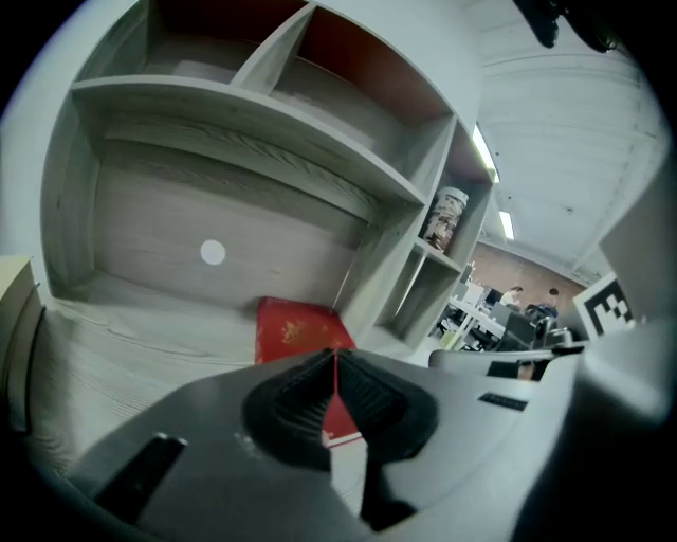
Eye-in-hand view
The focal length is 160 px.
Query: Do you have the book in sight?
Result: yes
Query: what is distance of the spot at pixel 227,187 to the camera
Result: 227 millimeters
